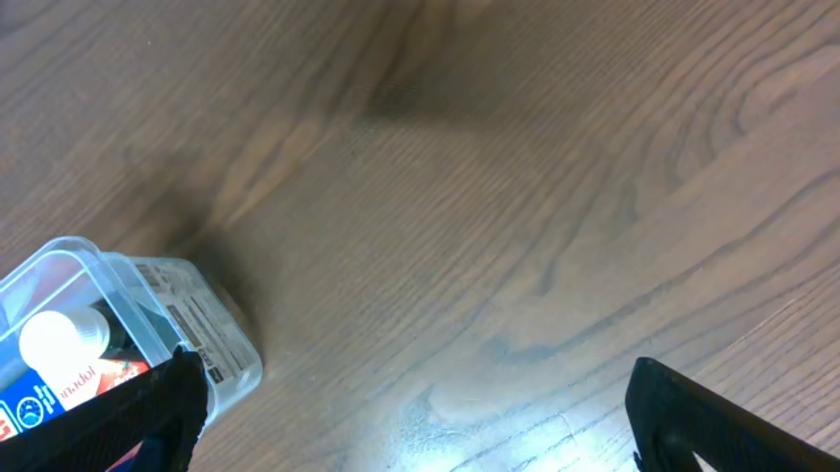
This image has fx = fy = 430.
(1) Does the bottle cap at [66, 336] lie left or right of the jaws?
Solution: Looks like left.
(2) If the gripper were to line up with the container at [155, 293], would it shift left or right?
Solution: Left, I think.
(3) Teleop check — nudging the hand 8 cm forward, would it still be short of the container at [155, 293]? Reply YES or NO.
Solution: YES
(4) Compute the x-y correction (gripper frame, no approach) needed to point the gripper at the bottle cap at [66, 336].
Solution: It's 0.17 m to the left and 0.06 m down in the gripper's frame.
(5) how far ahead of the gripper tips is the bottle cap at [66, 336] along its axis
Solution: 0.09 m along the approach axis.
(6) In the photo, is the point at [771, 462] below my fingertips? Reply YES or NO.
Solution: YES.
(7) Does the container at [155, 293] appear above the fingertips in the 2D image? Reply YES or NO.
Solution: YES.
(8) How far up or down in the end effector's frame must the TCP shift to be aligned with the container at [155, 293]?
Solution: For the arm to point straight at the container at [155, 293], its up/down shift in the gripper frame is 0.06 m down.
